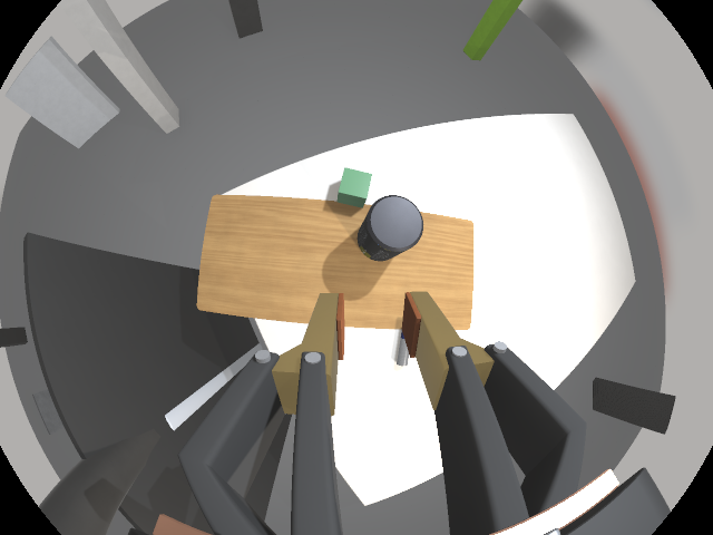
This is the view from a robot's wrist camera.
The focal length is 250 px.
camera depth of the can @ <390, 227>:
30 cm
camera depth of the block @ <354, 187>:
37 cm
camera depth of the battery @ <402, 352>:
38 cm
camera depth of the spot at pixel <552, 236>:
46 cm
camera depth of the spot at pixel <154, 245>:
103 cm
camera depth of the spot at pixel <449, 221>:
43 cm
